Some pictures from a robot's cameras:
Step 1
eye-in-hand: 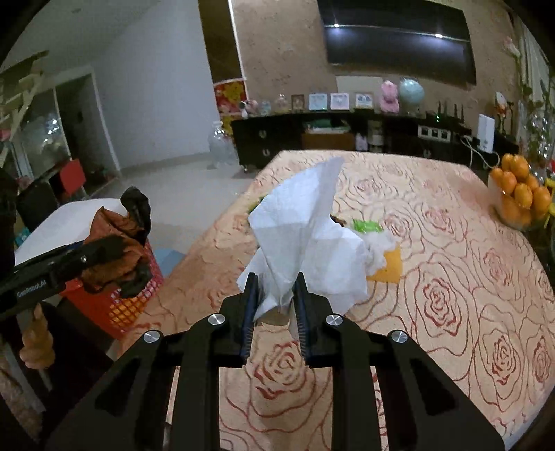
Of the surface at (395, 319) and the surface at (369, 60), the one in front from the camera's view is the surface at (395, 319).
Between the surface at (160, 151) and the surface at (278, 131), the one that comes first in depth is the surface at (278, 131).
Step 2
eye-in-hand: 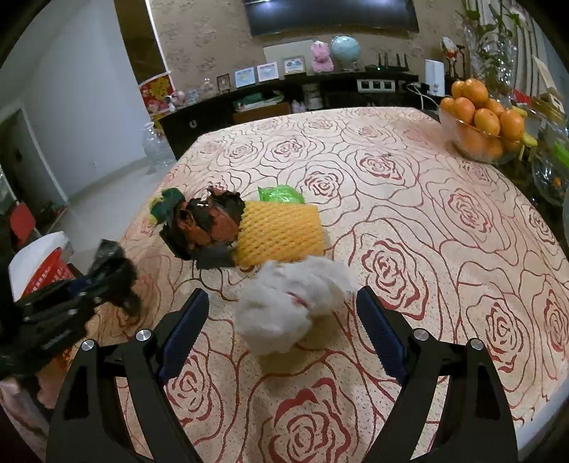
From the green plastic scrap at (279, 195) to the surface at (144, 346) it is 20 cm.
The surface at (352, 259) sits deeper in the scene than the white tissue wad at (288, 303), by 6 cm.
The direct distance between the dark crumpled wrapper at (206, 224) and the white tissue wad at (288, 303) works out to 11 cm.
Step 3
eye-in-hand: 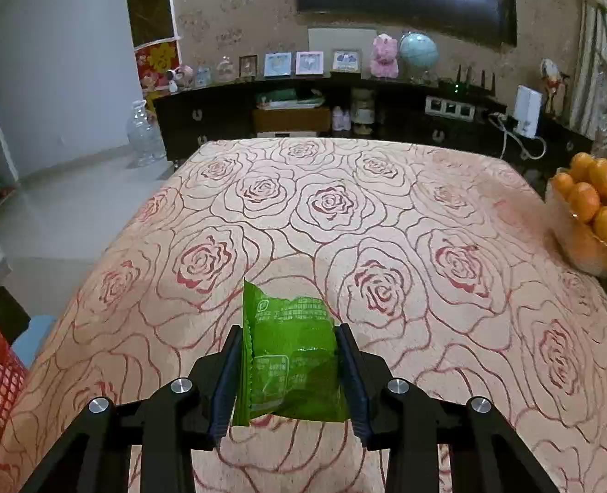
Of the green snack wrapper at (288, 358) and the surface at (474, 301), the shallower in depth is the green snack wrapper at (288, 358).
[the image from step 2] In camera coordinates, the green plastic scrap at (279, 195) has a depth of 24 cm.
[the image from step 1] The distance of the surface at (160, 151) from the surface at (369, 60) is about 256 cm.
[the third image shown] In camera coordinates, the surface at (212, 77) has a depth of 121 cm.
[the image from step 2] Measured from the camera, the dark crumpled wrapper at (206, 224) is 19 cm away.
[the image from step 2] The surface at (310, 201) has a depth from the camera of 25 cm.
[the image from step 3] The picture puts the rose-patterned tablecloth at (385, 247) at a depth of 28 cm.
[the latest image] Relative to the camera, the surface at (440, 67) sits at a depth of 124 cm.
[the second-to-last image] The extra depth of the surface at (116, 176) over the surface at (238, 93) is 87 cm.
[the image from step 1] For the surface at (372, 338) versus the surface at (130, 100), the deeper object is the surface at (130, 100).
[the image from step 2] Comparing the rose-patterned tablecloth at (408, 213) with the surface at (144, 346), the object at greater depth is the rose-patterned tablecloth at (408, 213).
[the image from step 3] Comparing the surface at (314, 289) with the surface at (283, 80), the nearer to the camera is the surface at (314, 289).
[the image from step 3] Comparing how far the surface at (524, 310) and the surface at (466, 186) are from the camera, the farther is the surface at (466, 186).
